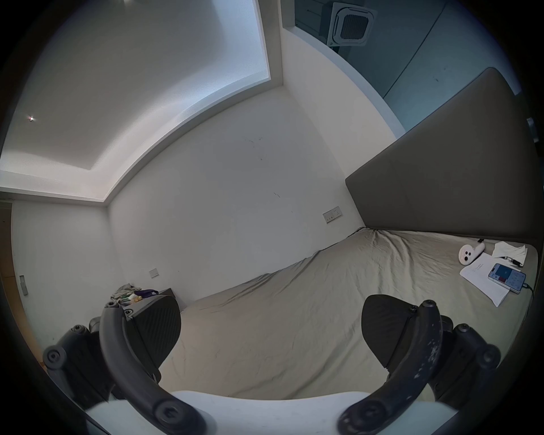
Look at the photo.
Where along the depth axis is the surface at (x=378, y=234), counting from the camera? ~3.4 ft
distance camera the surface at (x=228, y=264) ~5.0 ft
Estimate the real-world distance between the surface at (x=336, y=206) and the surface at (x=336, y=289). ~3.1 ft
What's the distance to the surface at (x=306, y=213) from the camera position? ~4.8 ft
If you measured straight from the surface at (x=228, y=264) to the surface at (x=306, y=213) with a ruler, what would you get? ~3.0 ft
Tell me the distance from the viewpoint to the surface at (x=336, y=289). ~2.2 ft
